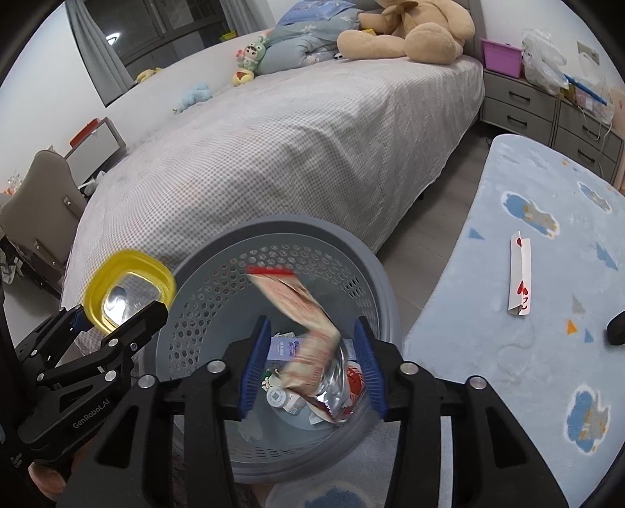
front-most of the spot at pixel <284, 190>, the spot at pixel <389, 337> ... the spot at pixel <389, 337>
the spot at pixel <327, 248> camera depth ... 24.5 cm
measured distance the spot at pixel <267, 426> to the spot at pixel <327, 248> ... 31.6 cm
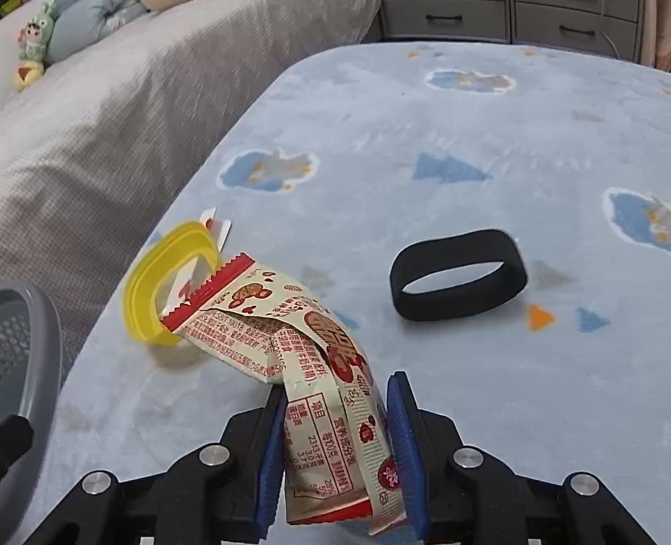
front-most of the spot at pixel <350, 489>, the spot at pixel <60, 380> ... the spot at pixel <350, 489>
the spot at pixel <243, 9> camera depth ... 65.6 cm
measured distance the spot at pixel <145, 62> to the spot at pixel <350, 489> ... 65.0 cm
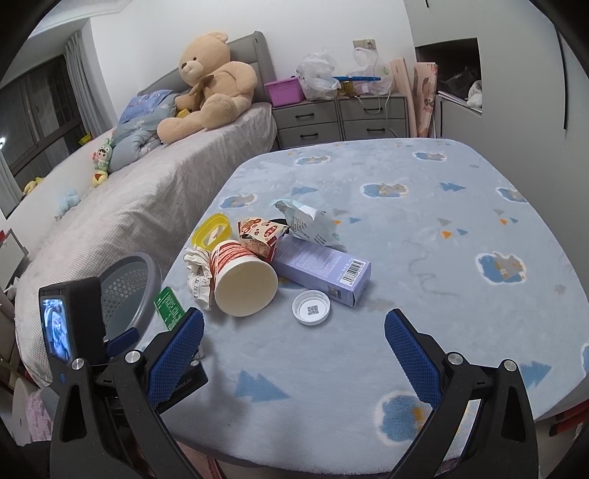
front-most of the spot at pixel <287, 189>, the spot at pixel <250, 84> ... the spot at pixel <287, 189>
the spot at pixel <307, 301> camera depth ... 25.2 cm
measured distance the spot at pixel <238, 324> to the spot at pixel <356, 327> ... 13.4 cm
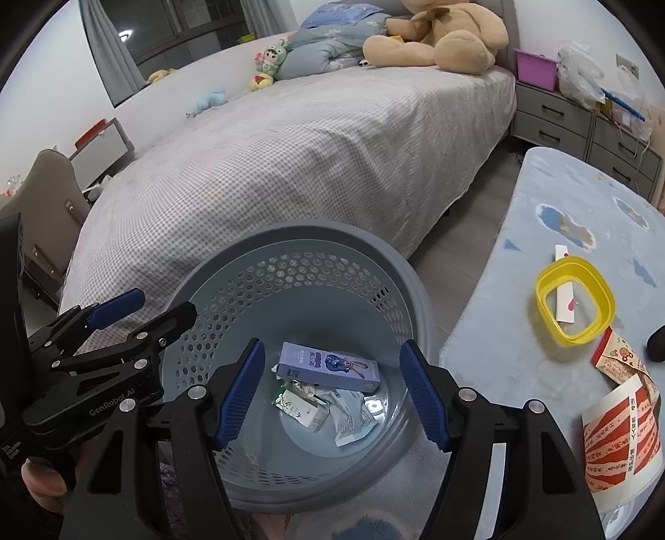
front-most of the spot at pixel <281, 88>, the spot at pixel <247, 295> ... the spot at pixel <247, 295>
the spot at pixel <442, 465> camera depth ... 11.5 cm
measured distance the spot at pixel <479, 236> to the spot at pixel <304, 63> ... 126.2 cm
